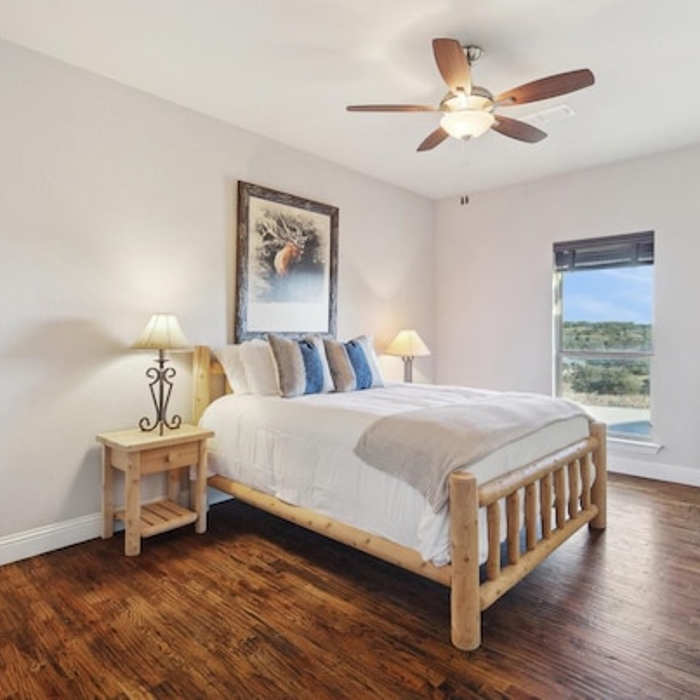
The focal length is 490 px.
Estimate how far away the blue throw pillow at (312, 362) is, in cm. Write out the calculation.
Edges: (309, 337), (317, 393)
Actual span ≈ 37.8 cm
Apparent span = √((317 - 309)² + (393 - 337)²) = 57 px
Depth = focal length · actual span / apparent span = 490 · 37.8 / 57 = 324.9 cm
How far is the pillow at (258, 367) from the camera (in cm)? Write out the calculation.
Edges: (253, 339), (268, 396)
Actual span ≈ 37.7 cm
Apparent span = √((268 - 253)² + (396 - 339)²) = 59 px
Depth = focal length · actual span / apparent span = 490 · 37.7 / 59 = 313.1 cm
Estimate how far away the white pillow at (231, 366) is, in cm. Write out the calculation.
Edges: (225, 344), (237, 394)
Actual span ≈ 33.2 cm
Apparent span = √((237 - 225)² + (394 - 344)²) = 51 px
Depth = focal length · actual span / apparent span = 490 · 33.2 / 51 = 319.0 cm
